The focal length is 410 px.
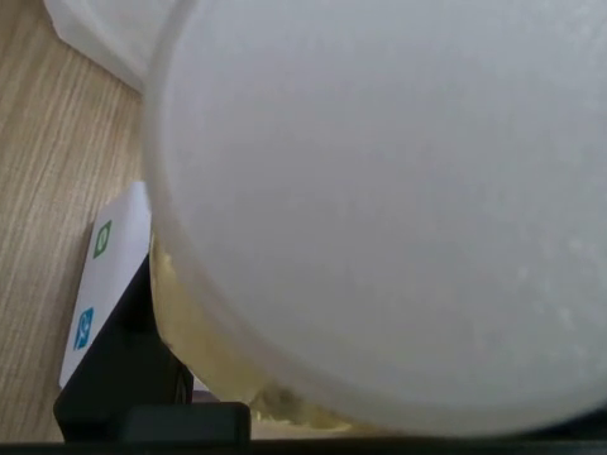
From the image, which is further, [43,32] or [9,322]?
[43,32]

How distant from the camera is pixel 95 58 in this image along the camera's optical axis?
0.25m

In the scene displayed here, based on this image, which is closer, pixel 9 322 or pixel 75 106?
pixel 9 322

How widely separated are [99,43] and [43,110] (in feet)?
0.19

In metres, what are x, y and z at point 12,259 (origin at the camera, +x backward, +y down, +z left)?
(-0.181, 0.015, 0.135)

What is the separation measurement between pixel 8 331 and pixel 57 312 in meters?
0.02

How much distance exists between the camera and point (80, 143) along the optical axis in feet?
0.74

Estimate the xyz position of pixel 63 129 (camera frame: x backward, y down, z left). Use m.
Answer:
(-0.224, -0.056, 0.136)

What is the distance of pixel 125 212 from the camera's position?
0.17m

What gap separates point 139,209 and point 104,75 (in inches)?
5.30

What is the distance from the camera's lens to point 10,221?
18.7cm

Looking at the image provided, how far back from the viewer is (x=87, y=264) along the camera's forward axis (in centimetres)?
18.9

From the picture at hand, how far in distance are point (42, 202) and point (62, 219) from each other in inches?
0.50

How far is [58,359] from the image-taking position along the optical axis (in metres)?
0.18

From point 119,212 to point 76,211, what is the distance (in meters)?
0.05

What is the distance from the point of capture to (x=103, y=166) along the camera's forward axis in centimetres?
23.2

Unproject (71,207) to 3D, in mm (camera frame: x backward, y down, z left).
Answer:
(-209, -10, 123)

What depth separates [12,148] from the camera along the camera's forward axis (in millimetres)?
200

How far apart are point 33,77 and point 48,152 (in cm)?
4.9

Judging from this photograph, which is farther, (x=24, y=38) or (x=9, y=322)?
(x=24, y=38)

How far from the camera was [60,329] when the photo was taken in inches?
7.22
